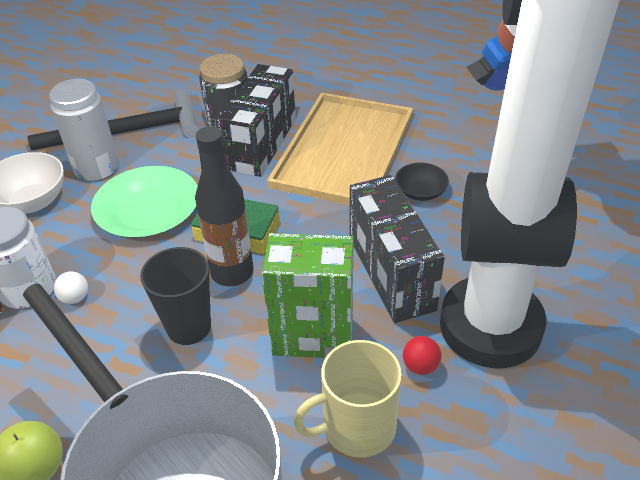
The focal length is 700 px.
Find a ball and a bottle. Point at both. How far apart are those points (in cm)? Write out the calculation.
Ball: pixel (70, 287), depth: about 90.8 cm
Bottle: pixel (222, 213), depth: about 85.7 cm
Gap in the image plane: about 22.4 cm
Depth gap = 90.8 - 85.7 = 5.1 cm
Total distance = sqrt(gap in the image plane^2 + depth gap^2) = sqrt(22.4^2 + 5.1^2) = 23.0 cm
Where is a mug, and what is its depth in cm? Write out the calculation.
Pixel: (356, 384)
Edge pixels: (335, 447), (380, 344)
Span in pixels = sqrt((380 - 335)^2 + (447 - 344)^2) = 112 px
True span: about 12.7 cm
Distance = focal length * true span / span in pixels = 700 * 12.7 / 112 = 79.4 cm
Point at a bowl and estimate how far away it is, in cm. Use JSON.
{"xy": [30, 181], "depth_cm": 110.7}
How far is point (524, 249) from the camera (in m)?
0.718
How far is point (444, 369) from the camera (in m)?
0.846
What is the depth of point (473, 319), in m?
0.841
